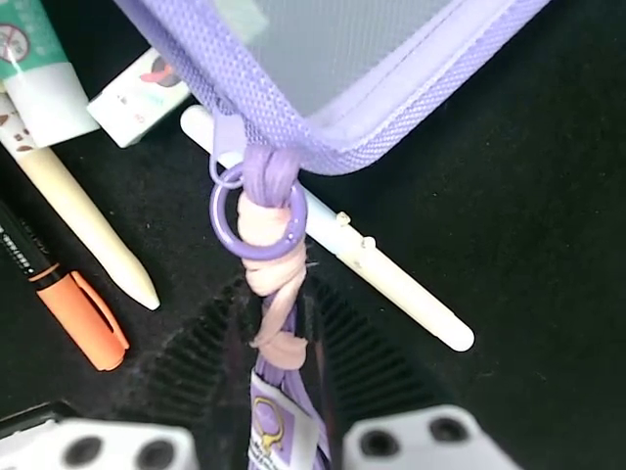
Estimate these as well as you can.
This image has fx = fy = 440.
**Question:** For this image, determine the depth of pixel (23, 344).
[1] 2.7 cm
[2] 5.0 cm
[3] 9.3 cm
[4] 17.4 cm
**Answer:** [4]

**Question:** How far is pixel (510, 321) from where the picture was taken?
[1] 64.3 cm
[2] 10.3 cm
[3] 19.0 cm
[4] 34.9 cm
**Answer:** [3]

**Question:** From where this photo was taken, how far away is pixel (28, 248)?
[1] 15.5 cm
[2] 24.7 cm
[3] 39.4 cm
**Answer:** [1]

